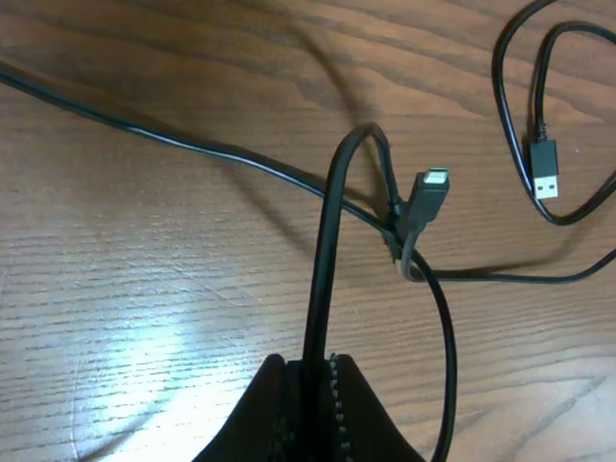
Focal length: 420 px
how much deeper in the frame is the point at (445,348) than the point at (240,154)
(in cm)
5.8 cm
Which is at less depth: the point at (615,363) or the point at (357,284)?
the point at (357,284)
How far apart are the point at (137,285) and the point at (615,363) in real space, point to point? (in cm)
33.4 cm
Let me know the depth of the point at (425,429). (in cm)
24.4 cm
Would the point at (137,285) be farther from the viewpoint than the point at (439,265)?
no
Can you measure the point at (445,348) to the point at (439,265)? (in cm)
5.1 cm
